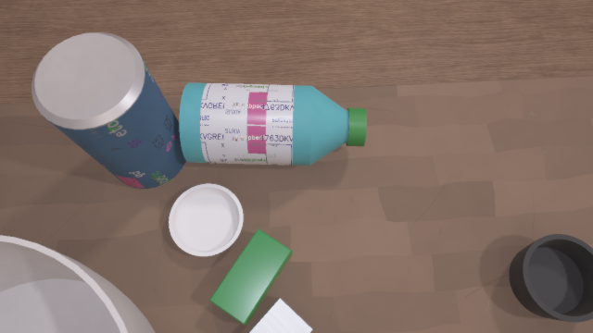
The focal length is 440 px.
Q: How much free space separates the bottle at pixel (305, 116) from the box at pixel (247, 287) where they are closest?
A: 5.0 cm
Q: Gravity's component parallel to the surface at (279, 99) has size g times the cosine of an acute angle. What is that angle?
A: 78 deg
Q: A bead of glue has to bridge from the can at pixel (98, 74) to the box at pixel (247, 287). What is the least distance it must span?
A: 8.4 cm
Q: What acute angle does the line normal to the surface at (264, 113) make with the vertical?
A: 10 deg
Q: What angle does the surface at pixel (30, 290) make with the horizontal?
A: 0 deg
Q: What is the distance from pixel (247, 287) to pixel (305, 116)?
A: 12.8 cm
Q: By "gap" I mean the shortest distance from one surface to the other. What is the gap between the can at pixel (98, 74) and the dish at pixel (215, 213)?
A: 1.8 cm
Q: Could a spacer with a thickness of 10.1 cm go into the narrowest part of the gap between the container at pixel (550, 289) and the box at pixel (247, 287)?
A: yep
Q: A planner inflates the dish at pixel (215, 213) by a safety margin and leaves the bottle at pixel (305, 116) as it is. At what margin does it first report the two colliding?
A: 1.7 cm
